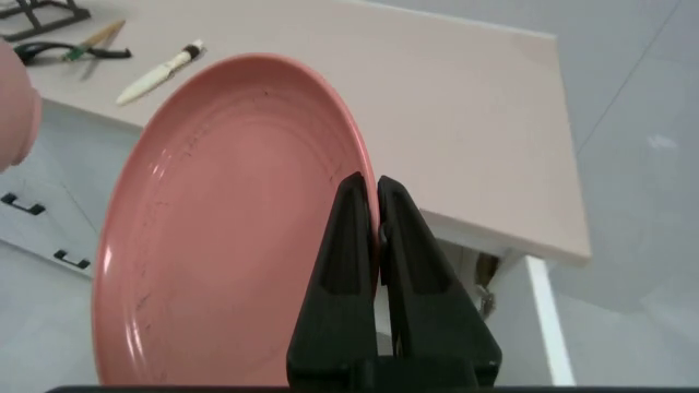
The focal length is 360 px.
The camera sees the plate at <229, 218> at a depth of 16.4 cm.
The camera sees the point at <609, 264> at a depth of 103.1 cm.
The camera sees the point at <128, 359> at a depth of 16.6 cm.
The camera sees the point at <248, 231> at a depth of 15.8 cm.
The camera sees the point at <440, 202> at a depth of 36.0 cm.
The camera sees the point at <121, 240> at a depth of 18.1 cm.
